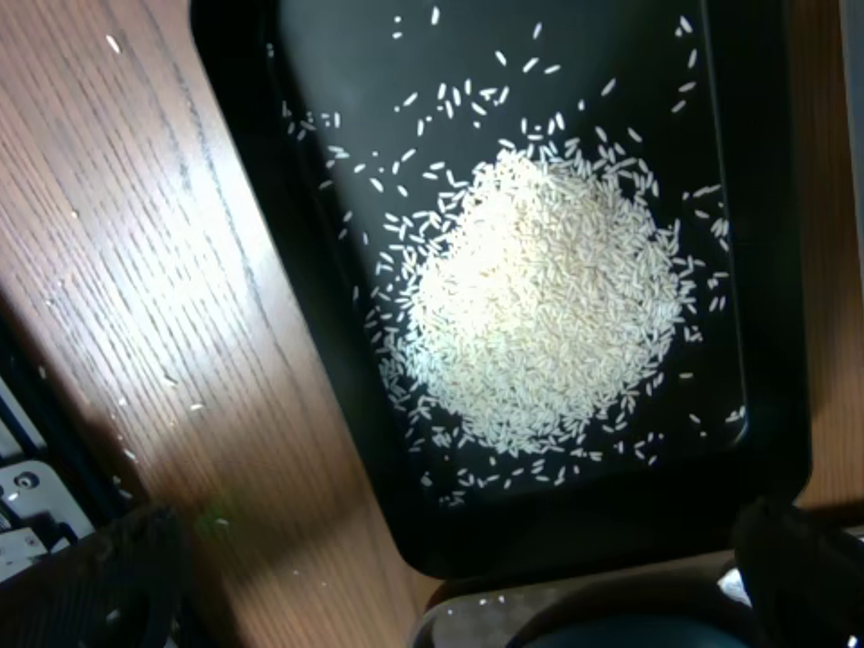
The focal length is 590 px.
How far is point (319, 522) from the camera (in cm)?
32.2
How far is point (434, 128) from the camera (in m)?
0.235
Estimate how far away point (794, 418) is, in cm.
26.8
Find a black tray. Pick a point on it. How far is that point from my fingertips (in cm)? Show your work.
Where the fingertips would meet: at (449, 532), depth ≈ 9.5 cm
Black tray: at (297, 54), depth ≈ 22.5 cm
Ahead = object depth − fingertip depth = 22.5 − 9.5 = 13.0 cm
Right of the fingertips ≈ -6.0 cm
Down from the fingertips ≈ -13.9 cm
Straight-line distance = √(ahead² + right² + down²) = √(13.0² + (-6.0)² + (-13.9)²) = 20.0 cm
